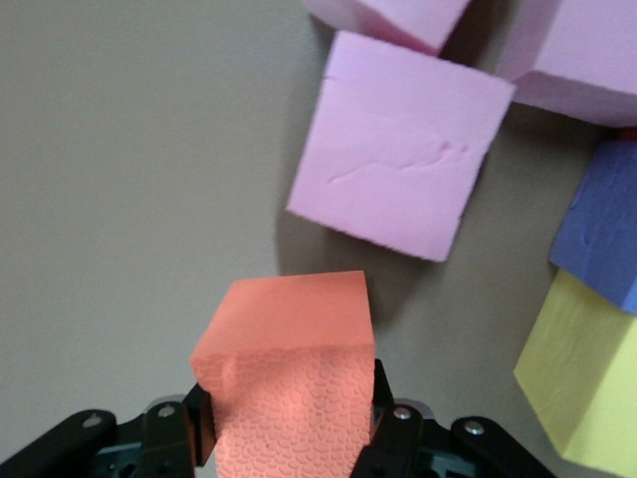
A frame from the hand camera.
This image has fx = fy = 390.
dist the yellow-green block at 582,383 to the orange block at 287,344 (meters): 0.12
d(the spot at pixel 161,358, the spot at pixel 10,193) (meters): 0.13
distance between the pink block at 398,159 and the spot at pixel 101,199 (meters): 0.17
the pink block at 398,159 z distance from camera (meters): 0.13
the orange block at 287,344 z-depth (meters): 0.12
